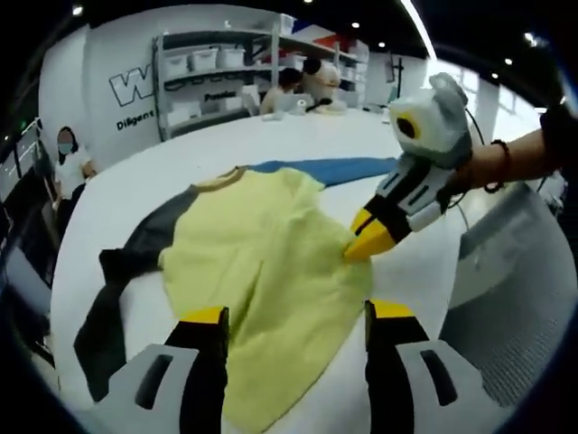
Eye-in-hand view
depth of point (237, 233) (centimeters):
26
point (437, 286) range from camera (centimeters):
18
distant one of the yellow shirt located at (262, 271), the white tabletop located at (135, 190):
white tabletop
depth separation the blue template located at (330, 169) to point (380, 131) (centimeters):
43
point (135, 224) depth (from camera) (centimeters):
28
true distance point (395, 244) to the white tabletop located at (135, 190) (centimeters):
57
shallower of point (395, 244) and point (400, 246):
point (395, 244)
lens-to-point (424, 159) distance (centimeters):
16
